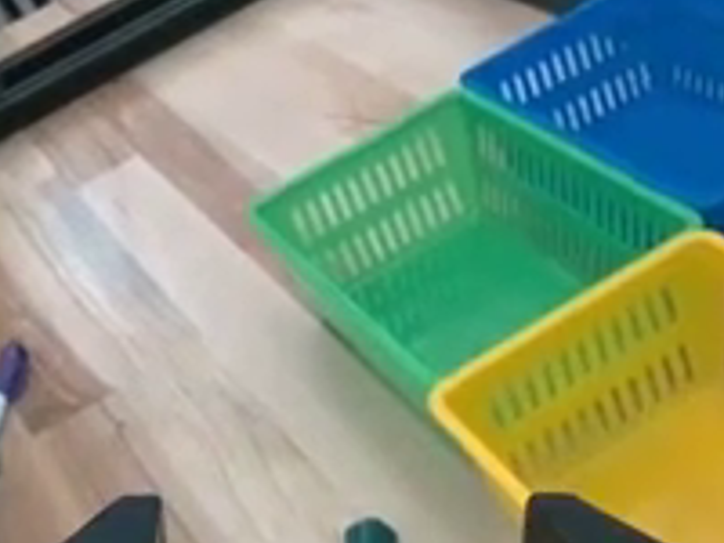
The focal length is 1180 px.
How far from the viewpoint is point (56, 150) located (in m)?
0.710

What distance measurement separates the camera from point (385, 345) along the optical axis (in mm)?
411

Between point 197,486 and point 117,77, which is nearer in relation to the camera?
point 197,486

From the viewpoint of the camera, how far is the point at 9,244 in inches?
25.05

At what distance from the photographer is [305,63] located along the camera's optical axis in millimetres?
708

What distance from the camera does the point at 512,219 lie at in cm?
51.8

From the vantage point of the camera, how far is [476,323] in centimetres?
48.6

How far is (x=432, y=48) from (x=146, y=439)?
12.11 inches

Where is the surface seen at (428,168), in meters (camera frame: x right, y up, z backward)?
(0.028, 0.045, -0.525)

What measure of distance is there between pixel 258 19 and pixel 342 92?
5.48 inches

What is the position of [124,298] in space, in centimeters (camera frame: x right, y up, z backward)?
(-11.6, -1.3, -56.5)

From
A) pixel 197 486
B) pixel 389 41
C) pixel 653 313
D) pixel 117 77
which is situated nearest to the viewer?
pixel 653 313

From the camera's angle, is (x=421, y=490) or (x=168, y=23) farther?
(x=168, y=23)

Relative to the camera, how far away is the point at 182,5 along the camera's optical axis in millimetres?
787

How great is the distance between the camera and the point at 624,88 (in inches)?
22.47

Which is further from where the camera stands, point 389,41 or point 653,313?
point 389,41

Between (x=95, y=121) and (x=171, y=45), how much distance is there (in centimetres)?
9.1

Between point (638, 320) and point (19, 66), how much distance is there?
0.525m

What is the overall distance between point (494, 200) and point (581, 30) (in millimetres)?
92

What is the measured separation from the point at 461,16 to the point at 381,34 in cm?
4.7

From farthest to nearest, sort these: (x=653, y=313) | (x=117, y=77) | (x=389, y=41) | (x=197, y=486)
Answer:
(x=117, y=77) → (x=389, y=41) → (x=197, y=486) → (x=653, y=313)

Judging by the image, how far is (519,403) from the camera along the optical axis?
1.266 feet

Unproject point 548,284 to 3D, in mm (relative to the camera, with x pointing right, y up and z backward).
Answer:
(75, -6, -493)
